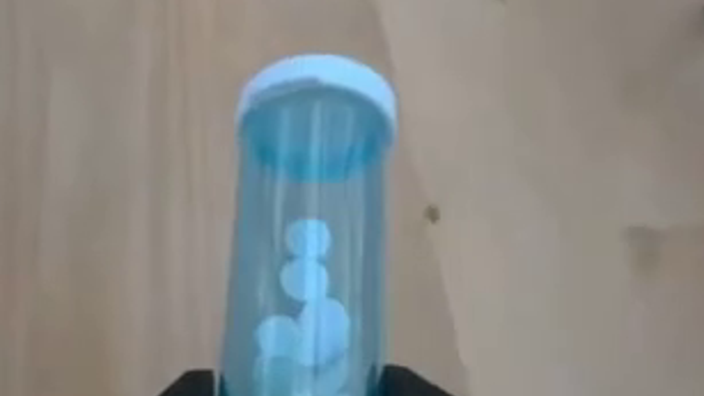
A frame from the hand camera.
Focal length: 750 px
The spot at pixel 404,394 and the spot at pixel 131,44: which is further from the camera?

The spot at pixel 131,44.

Find the real distance, not the image one, between the spot at pixel 131,44 and the spot at pixel 689,367. Give it in cm.

Approx. 15.8 centimetres.

Camera-to-spot at pixel 689,367 range (cm)?

Approx. 17.6 centimetres.

The spot at pixel 79,195 to the spot at pixel 152,225, how far (cm)?

Approx. 2.0 centimetres.

